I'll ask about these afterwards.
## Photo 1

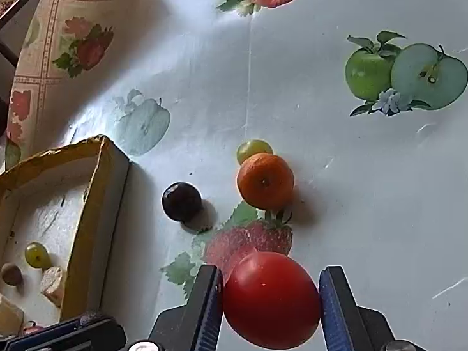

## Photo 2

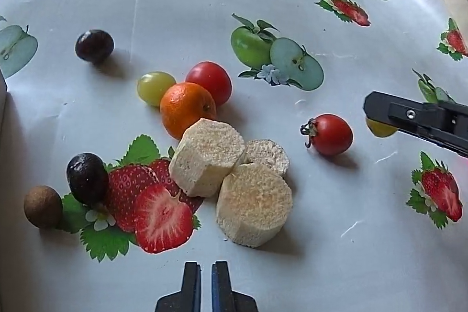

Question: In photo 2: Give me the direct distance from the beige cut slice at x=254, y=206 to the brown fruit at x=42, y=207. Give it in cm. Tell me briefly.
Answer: ~10.8 cm

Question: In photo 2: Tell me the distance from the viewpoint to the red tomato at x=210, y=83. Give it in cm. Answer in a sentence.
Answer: The depth is 18.3 cm.

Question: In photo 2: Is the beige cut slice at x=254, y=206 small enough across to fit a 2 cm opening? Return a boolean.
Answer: false

